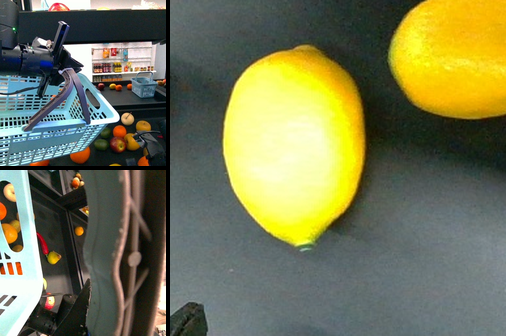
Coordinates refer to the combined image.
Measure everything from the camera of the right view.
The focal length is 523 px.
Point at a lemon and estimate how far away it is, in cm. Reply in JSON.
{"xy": [294, 143], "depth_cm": 21.9}
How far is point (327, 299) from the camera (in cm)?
26.2
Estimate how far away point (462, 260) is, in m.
0.25
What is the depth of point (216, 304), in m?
0.27
